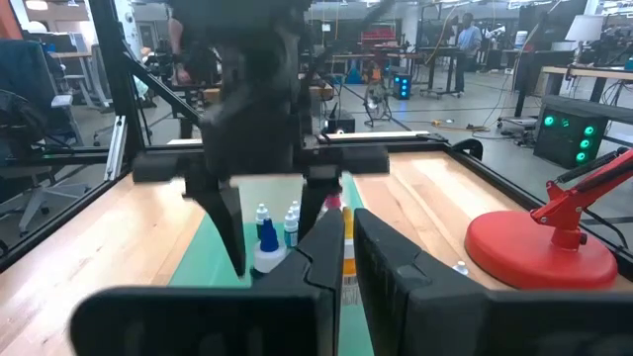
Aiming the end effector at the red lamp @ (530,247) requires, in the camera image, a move down.
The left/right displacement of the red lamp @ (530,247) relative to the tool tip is 23.5 cm to the right.
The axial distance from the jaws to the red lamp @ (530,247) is 21.8 cm.
